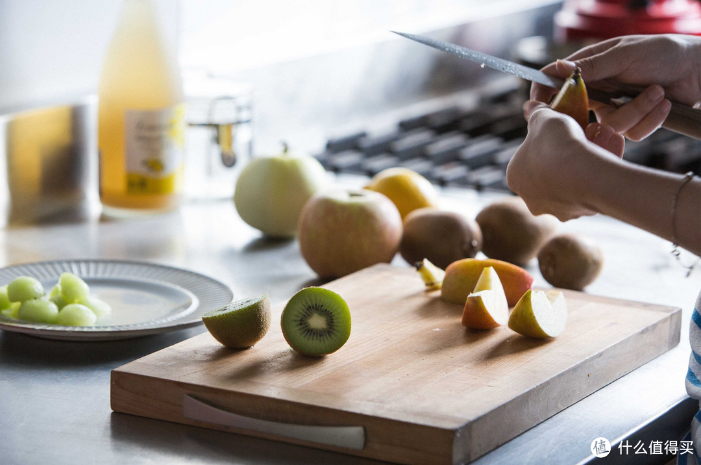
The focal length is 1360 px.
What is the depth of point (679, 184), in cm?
80.7
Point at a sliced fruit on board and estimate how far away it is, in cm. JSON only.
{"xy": [471, 275], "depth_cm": 101.5}
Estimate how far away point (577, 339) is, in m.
0.935
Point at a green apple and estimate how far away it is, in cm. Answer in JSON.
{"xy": [348, 231], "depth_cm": 111.3}
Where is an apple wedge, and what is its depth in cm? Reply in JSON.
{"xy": [487, 303], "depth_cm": 95.1}
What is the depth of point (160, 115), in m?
1.234
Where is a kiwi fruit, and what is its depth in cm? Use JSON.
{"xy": [439, 237], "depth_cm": 113.2}
